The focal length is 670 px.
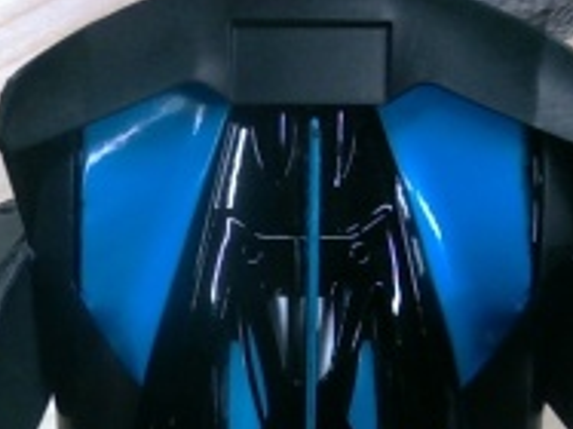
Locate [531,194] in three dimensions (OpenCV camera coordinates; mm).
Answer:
(26, -2, 75)

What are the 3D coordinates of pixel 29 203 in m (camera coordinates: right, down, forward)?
(-0.028, -0.001, 0.071)

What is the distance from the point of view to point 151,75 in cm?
6.6

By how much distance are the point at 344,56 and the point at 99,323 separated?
0.127 ft

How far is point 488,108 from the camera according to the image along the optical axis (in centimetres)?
7.1

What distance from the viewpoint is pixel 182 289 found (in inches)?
2.84

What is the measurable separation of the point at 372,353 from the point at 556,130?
3.0cm

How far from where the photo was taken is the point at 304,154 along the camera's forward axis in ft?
0.239

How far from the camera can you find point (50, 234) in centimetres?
7.1

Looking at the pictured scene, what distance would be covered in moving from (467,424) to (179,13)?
5.4 centimetres

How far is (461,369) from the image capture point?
0.076 metres

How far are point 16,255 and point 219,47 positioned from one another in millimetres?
33

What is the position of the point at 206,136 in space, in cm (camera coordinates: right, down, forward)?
(-0.9, -0.8, 7.1)

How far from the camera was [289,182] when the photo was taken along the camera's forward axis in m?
0.073

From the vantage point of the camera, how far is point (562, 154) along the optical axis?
0.075 metres

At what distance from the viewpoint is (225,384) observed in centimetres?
7.3

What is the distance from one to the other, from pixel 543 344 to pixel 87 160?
0.055 m
